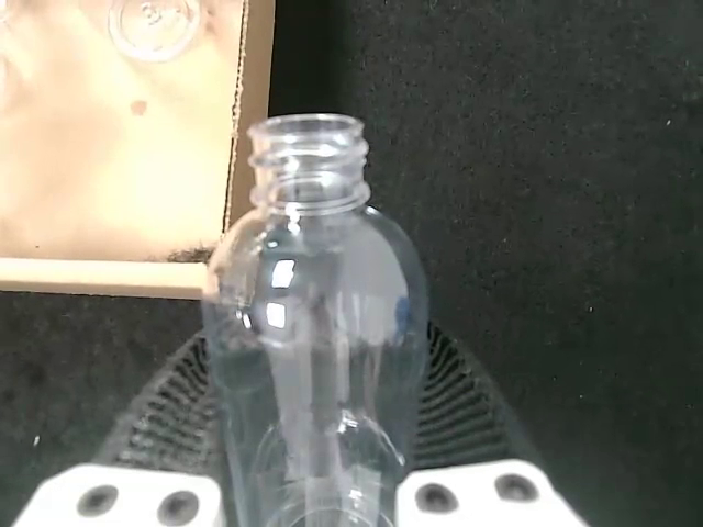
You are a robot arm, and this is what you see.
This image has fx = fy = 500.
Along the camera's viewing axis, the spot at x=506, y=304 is 17.9 cm out.
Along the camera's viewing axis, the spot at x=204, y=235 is 18.3 cm out.
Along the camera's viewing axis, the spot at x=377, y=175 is 18.9 cm out.
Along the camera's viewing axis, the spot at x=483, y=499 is 9.1 cm out.
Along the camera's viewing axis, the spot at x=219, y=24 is 19.8 cm out.
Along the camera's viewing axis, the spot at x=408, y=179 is 18.9 cm out.
